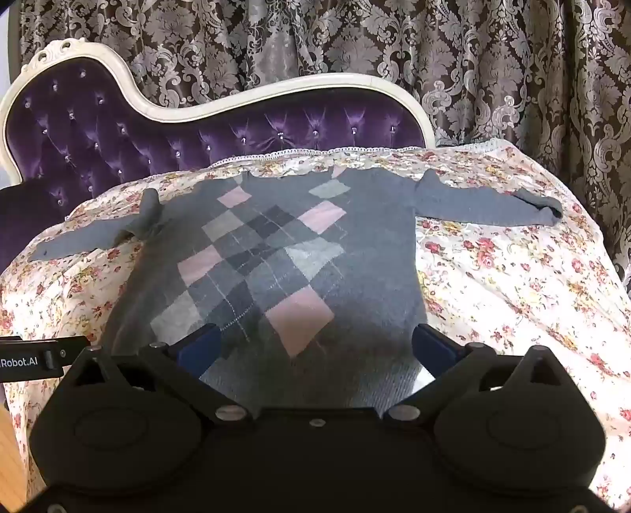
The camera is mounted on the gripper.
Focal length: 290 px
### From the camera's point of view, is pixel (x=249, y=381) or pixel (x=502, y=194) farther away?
Pixel (x=502, y=194).

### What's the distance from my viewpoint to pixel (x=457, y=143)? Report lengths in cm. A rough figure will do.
About 74 centimeters.

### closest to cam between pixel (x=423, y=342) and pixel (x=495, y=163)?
Pixel (x=423, y=342).

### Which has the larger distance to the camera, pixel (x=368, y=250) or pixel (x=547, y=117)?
Pixel (x=547, y=117).

